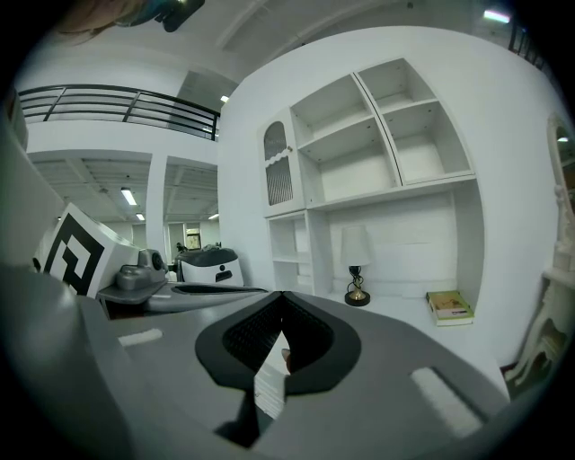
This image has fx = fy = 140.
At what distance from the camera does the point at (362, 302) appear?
Maybe 537 millimeters.
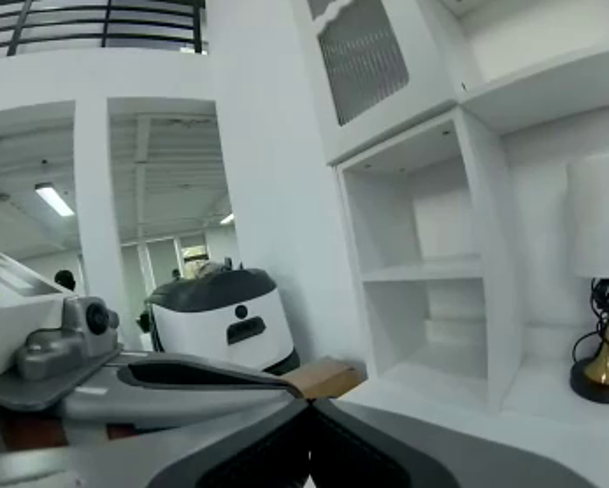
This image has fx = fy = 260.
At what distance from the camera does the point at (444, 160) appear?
Maybe 584 millimeters.
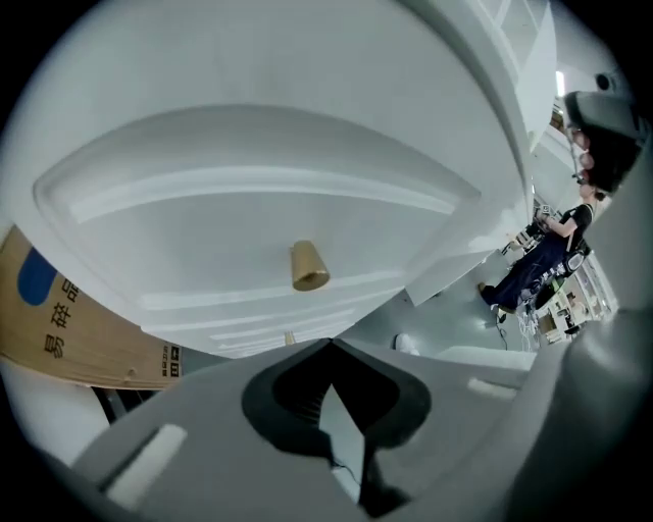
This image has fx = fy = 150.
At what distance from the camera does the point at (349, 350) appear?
Maybe 87 millimeters.
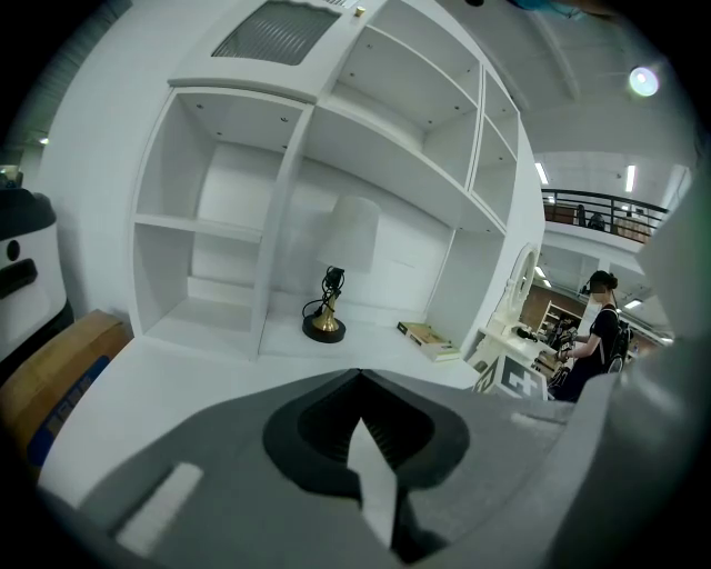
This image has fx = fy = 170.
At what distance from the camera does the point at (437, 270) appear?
Maybe 729 millimeters.
